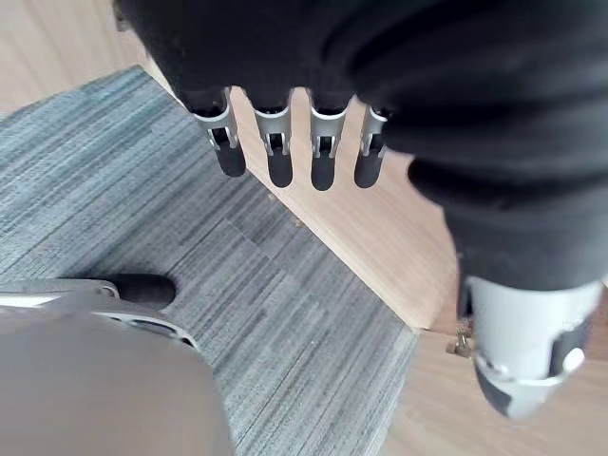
Question: Compare the depth of the point at (152, 99) and the point at (43, 177). Which is farther? Return JSON.
Answer: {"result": "point at (152, 99)"}

Question: From the camera, how far is the point at (578, 440)? Use cm. Return JSON.
Answer: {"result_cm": 37.0}

Question: How far is the point at (87, 77) from me, looking through this camera? Use cm. Return JSON.
Answer: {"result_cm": 48.6}

Question: Tell me which of the point at (265, 391) and the point at (87, 391) is more distant from the lens. Return JSON.
Answer: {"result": "point at (265, 391)"}

Question: The point at (43, 177) and the point at (87, 391): distance? Use cm. Return JSON.
Answer: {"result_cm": 56.1}

Question: Estimate the distance that separates the point at (152, 99) and the point at (265, 391). Use cm. Return JSON.
Answer: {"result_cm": 64.0}

Question: Say the depth of the point at (177, 257). Use cm. Return JSON.
Answer: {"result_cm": 55.9}

